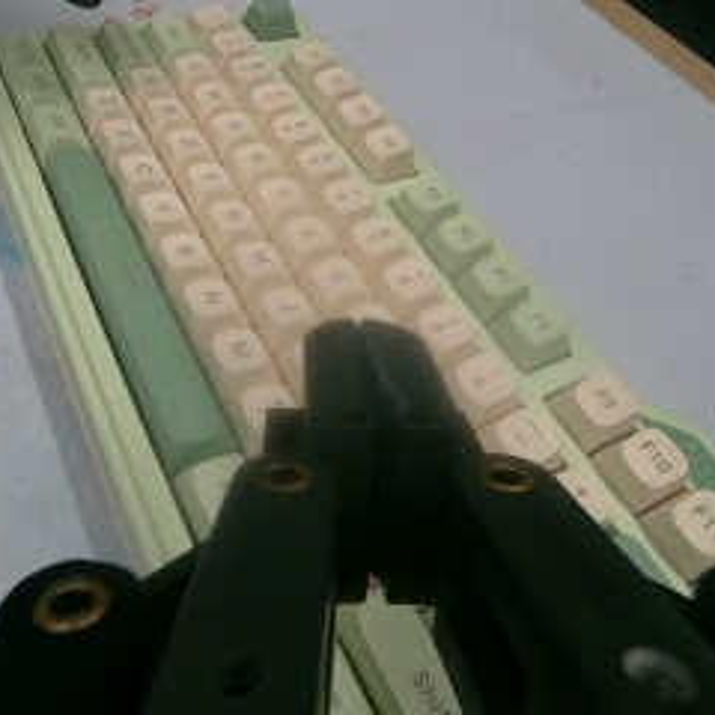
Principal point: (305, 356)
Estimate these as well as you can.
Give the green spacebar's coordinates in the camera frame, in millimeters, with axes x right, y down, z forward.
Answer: (-29, 14, 156)
